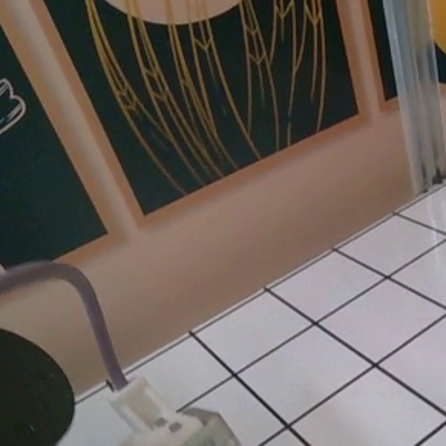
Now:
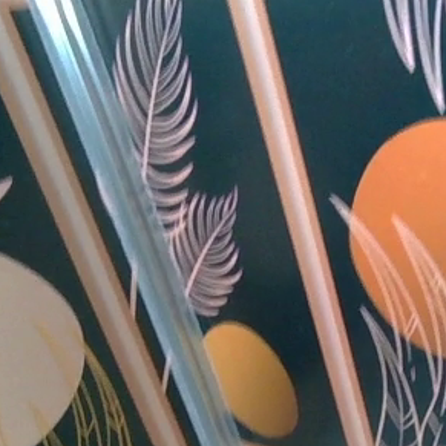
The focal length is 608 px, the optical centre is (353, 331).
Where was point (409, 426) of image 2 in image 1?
out of view
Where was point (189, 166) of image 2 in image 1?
out of view
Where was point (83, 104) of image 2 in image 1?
out of view
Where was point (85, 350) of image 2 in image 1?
out of view
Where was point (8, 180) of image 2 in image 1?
out of view
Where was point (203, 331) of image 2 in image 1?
out of view
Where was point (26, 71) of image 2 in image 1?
out of view
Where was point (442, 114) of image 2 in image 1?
out of view
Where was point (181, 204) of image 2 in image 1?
out of view
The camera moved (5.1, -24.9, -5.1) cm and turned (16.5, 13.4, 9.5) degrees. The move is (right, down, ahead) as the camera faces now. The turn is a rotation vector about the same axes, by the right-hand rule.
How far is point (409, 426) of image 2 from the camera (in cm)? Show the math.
Match in image 1: out of view, so can't triangulate
Depth ≈ 67.7 cm
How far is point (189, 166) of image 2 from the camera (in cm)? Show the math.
Match in image 1: out of view, so can't triangulate
Depth ≈ 68.4 cm
